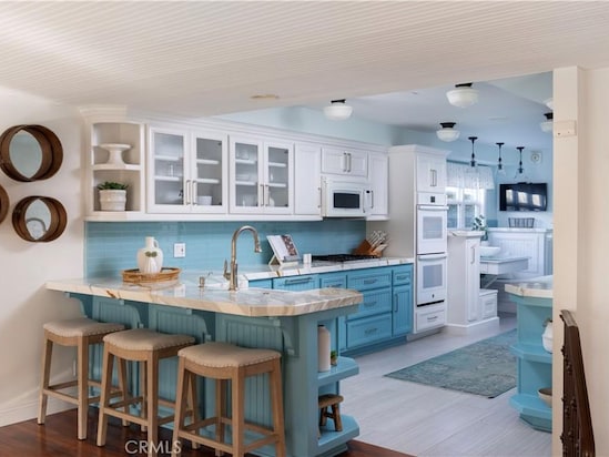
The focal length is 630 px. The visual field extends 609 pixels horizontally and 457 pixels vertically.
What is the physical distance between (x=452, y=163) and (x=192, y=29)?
21.4ft

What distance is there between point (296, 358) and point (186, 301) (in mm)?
685

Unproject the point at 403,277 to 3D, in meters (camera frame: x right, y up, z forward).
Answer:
(1.03, -0.51, 6.57)

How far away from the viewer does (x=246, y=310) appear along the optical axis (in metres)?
3.17

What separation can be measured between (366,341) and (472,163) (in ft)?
12.1

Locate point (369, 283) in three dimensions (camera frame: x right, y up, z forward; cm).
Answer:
(64, -54, 616)

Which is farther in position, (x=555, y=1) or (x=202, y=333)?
(x=202, y=333)

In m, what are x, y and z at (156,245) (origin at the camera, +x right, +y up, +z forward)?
(-1.06, -0.12, 4.54)

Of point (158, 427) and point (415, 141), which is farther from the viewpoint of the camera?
point (415, 141)

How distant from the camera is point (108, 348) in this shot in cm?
376

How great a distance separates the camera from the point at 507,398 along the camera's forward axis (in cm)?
469

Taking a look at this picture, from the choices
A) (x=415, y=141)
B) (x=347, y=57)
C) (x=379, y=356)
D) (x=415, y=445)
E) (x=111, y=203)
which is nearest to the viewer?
(x=347, y=57)

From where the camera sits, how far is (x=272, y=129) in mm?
5550

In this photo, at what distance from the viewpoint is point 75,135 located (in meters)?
4.49

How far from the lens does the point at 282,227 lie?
6.12 meters

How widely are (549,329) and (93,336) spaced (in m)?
2.81

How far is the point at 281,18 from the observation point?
250cm

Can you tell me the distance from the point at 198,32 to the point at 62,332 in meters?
2.27

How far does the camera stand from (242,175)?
533 centimetres

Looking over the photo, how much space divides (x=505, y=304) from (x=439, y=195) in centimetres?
259

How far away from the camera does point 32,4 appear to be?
238 centimetres

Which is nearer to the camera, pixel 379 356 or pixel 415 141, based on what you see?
pixel 379 356

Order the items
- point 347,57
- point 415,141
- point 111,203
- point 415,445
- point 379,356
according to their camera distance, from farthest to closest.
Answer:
point 415,141
point 379,356
point 111,203
point 415,445
point 347,57
